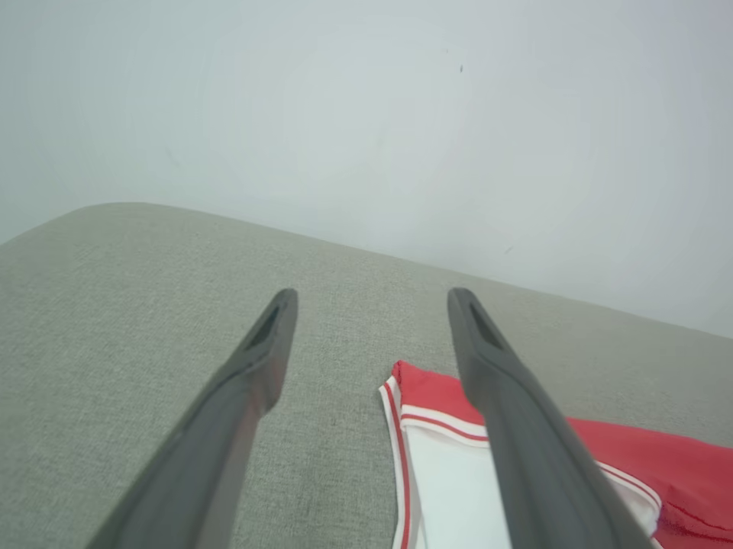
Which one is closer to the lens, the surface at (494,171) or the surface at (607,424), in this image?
The surface at (607,424) is closer.
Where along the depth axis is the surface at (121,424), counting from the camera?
Maybe 209 mm.
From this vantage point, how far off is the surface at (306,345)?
It's about 292 mm away.
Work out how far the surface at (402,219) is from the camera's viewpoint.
Approximately 650 mm.
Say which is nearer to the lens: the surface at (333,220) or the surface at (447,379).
The surface at (447,379), I think.
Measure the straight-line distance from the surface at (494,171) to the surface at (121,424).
The distance is about 593 mm.
